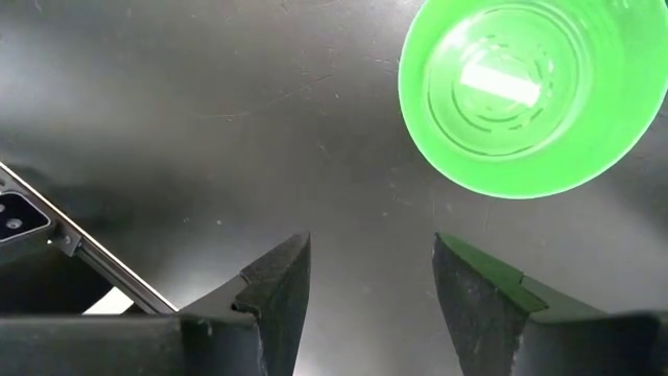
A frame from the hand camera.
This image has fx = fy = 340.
- whats the distance to the lime green bowl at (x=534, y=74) from the gripper fingers
(Unit: inches) Roughly is fine.
= 7
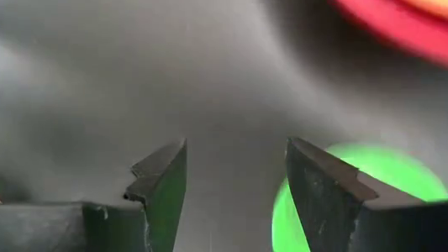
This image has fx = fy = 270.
- whats the distance to the lime green bowl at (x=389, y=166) from the gripper fingers
(Unit: inches) Roughly is fine.
= 7
